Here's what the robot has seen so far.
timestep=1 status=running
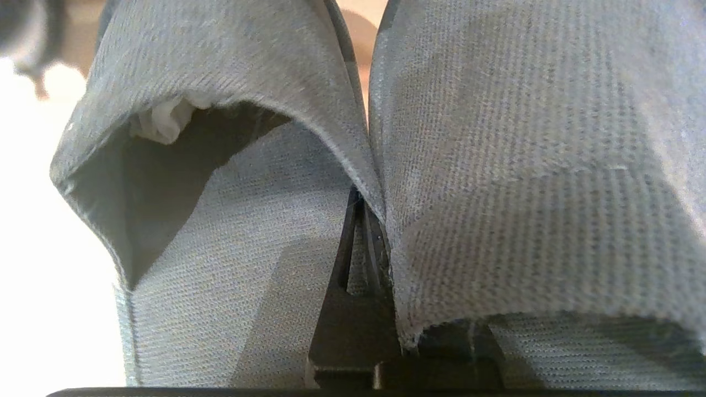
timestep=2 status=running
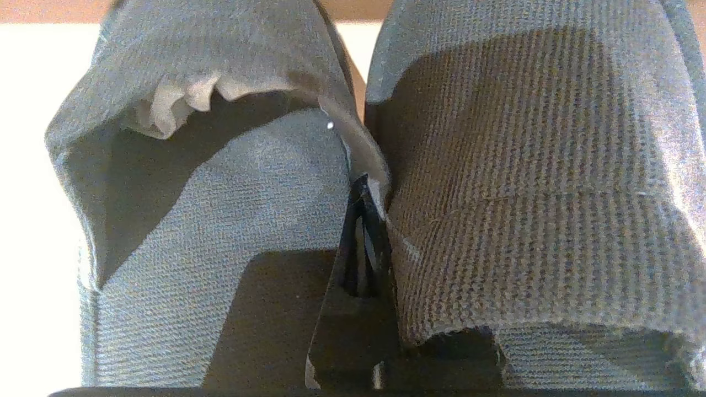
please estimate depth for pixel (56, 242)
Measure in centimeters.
24.0
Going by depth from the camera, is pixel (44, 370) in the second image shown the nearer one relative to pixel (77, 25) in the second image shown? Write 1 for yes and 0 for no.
0
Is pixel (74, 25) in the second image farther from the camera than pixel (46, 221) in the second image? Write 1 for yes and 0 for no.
0
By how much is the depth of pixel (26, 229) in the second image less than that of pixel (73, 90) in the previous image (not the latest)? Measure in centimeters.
7.6
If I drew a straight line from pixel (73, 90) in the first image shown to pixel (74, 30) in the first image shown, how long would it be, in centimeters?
5.1
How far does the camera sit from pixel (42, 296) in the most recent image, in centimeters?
23.9
